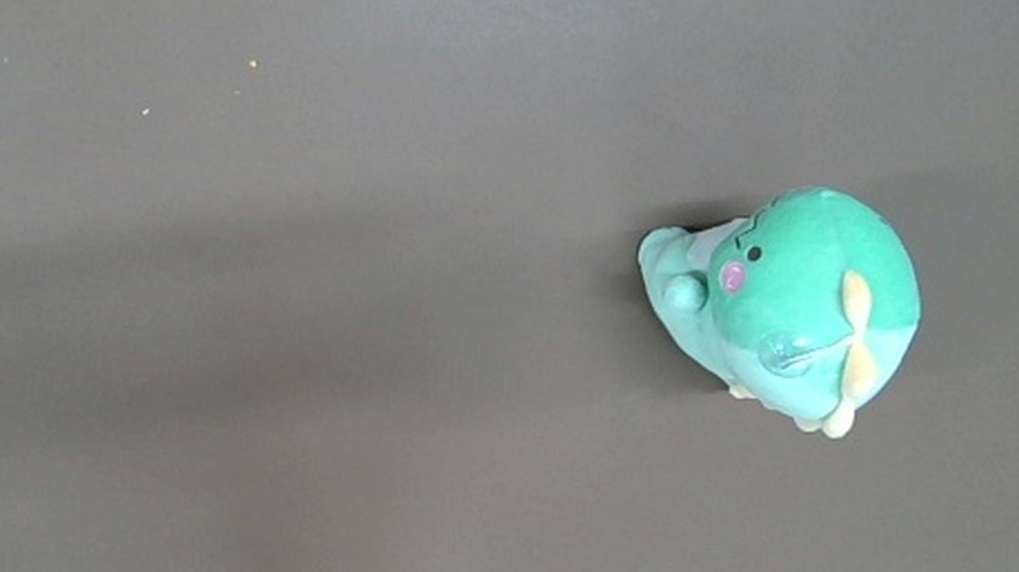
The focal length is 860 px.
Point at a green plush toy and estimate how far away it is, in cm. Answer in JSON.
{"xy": [795, 310], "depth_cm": 43.2}
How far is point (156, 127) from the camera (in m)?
0.583
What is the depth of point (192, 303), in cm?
61.5
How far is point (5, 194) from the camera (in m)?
0.597
